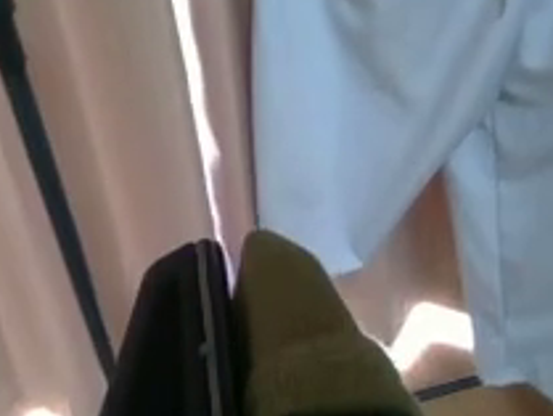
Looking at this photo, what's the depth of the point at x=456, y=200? Approximately 39.0 in.
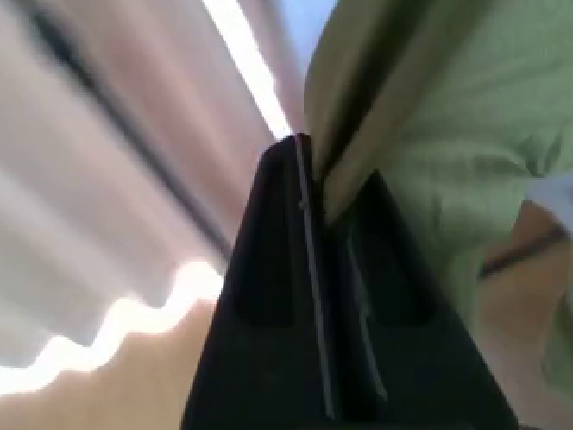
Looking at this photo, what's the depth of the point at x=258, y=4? Approximately 30.6 in.
